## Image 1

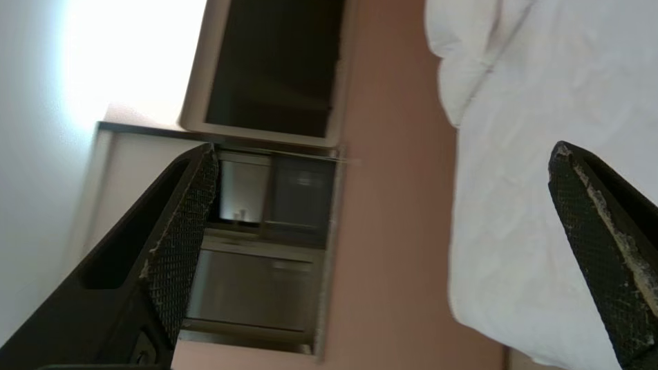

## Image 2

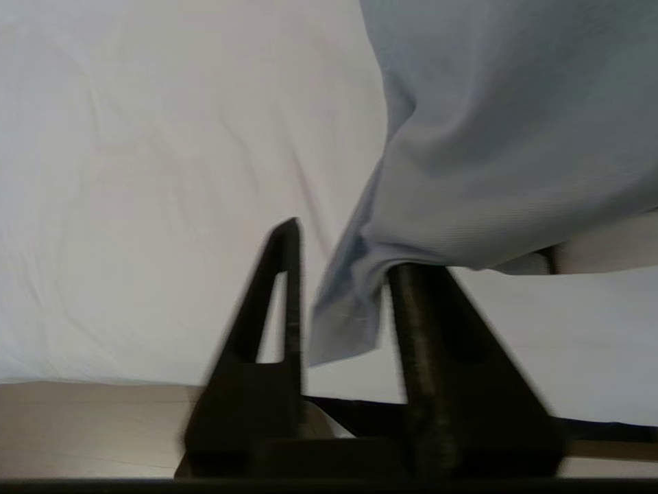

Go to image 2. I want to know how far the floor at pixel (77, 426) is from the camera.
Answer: about 1.55 metres
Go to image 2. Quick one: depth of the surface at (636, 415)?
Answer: about 0.21 metres
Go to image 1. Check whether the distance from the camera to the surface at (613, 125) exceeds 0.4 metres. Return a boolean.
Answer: true
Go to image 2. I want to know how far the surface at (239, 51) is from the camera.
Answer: about 0.26 metres
